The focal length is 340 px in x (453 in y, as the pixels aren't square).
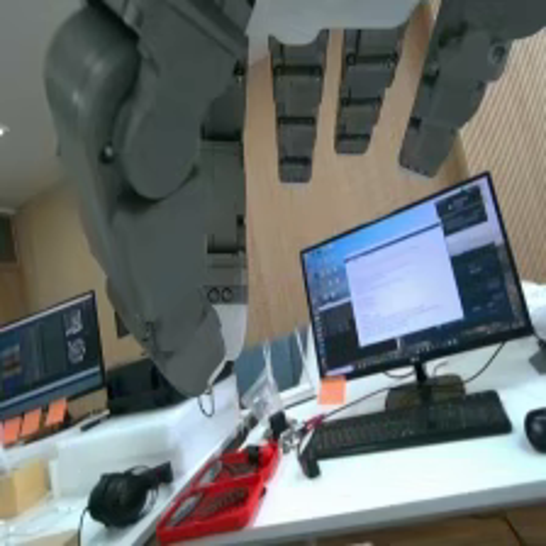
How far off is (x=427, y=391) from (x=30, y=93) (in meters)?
3.588

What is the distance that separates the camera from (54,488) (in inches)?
43.44

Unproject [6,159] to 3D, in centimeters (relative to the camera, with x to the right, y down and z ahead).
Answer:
(-277.3, -86.7, 339.6)

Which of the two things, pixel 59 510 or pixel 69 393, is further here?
pixel 69 393

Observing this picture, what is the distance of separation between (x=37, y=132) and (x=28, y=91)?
420 millimetres

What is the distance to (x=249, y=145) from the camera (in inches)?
116.77

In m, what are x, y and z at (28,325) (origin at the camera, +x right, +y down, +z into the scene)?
(-1.130, 0.183, 1.504)

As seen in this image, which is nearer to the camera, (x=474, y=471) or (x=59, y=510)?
(x=474, y=471)

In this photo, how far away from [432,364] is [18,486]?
138.2cm

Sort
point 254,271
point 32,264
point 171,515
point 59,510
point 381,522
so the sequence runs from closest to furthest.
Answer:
point 381,522 < point 171,515 < point 59,510 < point 254,271 < point 32,264

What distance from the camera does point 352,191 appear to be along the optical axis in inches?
103.59

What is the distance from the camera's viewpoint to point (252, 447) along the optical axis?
33.93 inches

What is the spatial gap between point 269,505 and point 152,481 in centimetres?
35.3

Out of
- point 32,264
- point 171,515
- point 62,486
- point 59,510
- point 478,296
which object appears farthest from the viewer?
point 32,264

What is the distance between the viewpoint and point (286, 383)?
239.4 cm

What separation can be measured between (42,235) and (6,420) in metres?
2.794

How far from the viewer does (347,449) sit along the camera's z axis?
2.473 feet

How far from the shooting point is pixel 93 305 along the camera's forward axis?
1.442 metres

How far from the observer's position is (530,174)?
207.9 centimetres

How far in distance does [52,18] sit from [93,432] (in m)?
2.594

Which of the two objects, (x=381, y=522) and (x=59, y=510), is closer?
(x=381, y=522)

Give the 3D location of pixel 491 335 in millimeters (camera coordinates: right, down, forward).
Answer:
(525, 117, 811)

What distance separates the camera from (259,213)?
291.7cm
